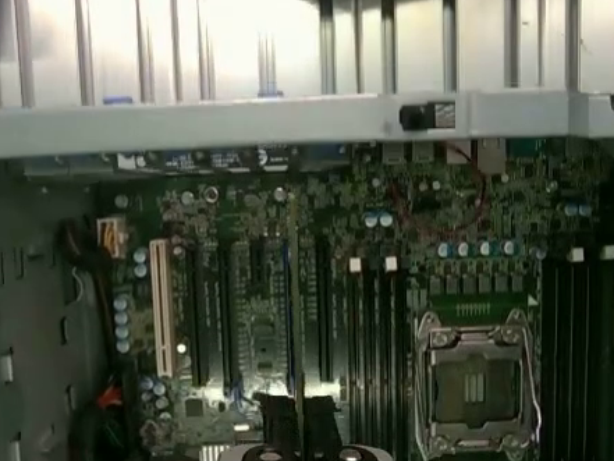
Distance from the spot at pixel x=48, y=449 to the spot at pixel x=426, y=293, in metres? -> 0.236 m
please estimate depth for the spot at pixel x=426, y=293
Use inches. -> 14.0 in
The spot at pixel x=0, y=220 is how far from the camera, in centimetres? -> 22.7 cm
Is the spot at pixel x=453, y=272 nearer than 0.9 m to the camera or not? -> yes
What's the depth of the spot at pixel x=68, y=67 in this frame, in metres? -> 0.351 m
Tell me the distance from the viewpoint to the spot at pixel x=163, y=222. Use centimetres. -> 34.5 cm
